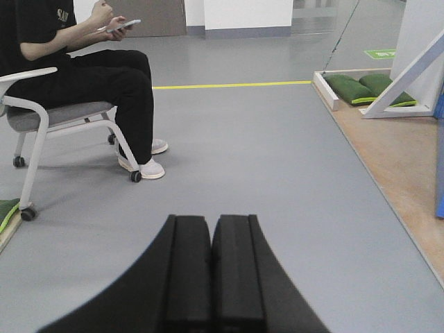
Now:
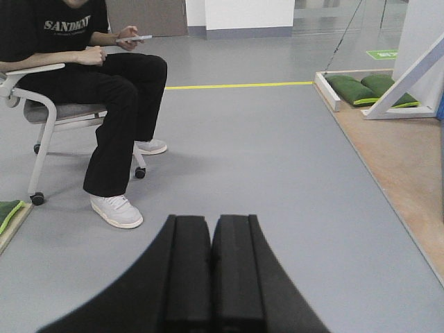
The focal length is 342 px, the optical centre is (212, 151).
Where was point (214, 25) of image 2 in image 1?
[212, 25]
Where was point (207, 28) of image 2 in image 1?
[206, 28]
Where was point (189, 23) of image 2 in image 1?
[188, 23]
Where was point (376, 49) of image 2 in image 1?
[374, 49]
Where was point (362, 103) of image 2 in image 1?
[360, 102]
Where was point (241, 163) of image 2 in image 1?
[240, 162]
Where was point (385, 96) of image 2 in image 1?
[383, 95]
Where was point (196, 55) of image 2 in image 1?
[195, 55]
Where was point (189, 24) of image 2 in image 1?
[187, 24]
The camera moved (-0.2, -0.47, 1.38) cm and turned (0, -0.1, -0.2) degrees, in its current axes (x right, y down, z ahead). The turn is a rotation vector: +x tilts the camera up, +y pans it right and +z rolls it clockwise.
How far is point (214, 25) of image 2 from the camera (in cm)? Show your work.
Match in image 1: (212, 25)
Lens distortion: small
Corrected for the turn = (212, 25) rotated by (0, 0.1, 0.2) degrees = (213, 25)
Shift in x = 213 - 214 = -1 px, too small to triangulate
Estimated depth ≈ 388.2 cm
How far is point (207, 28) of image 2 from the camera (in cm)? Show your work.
Match in image 1: (206, 28)
Lens distortion: small
Corrected for the turn = (206, 28) rotated by (0, 0.1, 0.2) degrees = (207, 28)
Shift in x = 207 - 207 = 0 px, too small to triangulate
Estimated depth ≈ 391.2 cm
